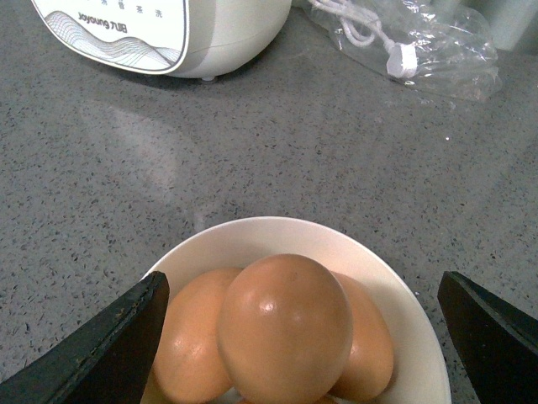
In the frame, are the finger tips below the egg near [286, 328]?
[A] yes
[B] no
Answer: B
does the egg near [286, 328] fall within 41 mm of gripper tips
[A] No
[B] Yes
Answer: B
